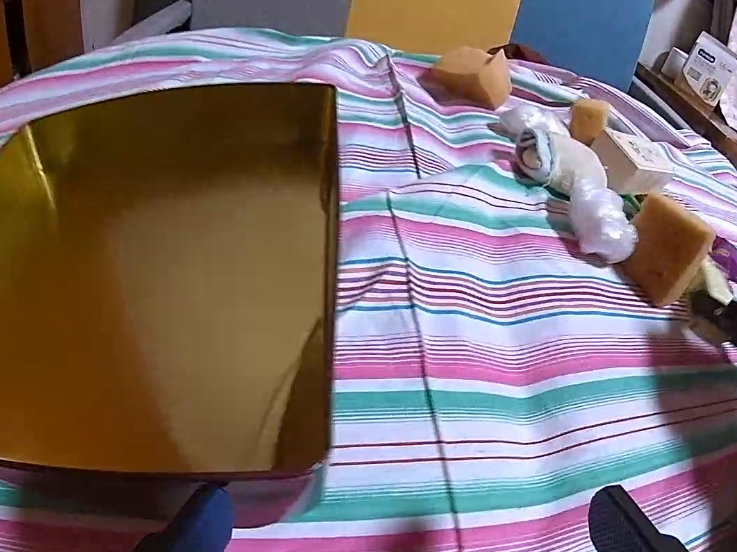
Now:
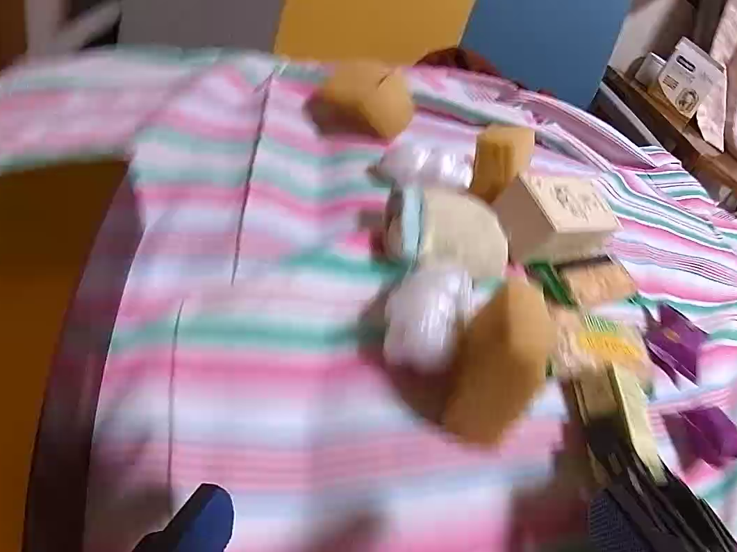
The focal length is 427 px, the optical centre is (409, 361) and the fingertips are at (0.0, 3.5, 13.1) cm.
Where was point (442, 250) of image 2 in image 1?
[566, 173]
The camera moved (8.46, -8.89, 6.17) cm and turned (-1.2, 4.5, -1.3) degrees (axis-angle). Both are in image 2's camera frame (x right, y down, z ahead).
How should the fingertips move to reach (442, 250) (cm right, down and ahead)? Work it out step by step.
Match in image 1: (566, 173)
Lens distortion: too large to triangulate
Depth by eye ≈ 24.0 cm
Right of the camera ≈ 1.9 cm
Down from the camera ≈ -6.4 cm
From the fingertips = (right, down, depth) - fingertips = (1.9, -6.4, 24.0) - (0.0, 3.5, 13.1) = (1.9, -9.9, 10.9) cm
Between the fingers? no
